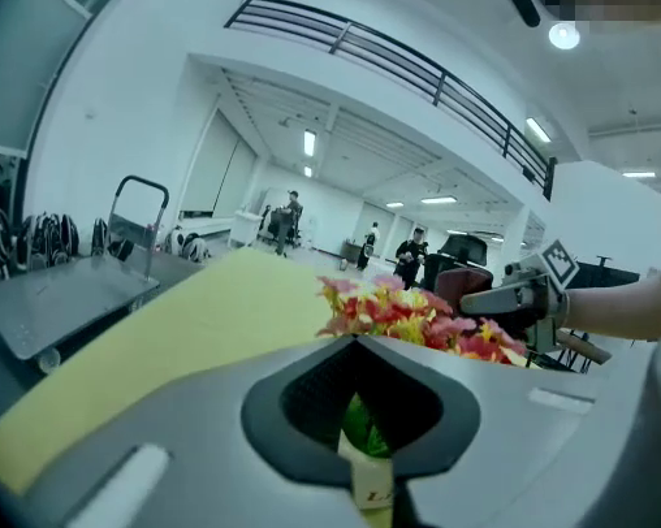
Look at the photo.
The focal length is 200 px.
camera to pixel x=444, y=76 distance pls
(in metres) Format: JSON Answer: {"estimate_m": 1.74}
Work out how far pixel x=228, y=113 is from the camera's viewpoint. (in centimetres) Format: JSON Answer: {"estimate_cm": 294}
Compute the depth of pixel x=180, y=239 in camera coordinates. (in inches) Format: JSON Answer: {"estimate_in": 105}
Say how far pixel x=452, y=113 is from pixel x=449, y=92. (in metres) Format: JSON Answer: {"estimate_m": 0.33}
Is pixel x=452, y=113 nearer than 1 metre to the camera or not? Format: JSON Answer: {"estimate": false}
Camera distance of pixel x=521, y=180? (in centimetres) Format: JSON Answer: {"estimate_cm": 213}
